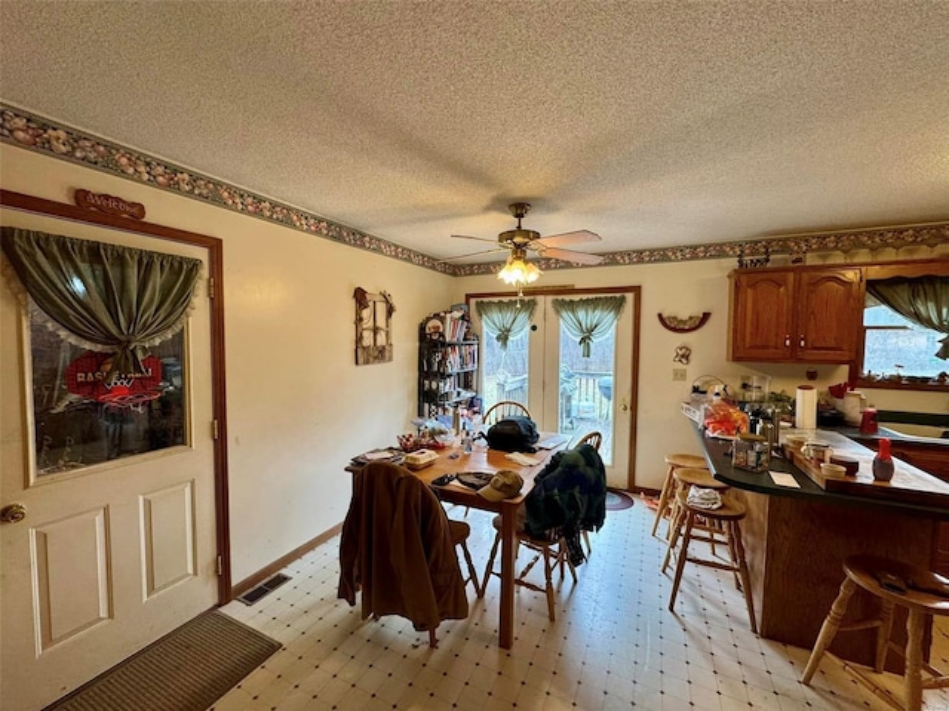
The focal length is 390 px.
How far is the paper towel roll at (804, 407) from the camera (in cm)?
263.9
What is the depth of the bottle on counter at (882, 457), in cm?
167.0
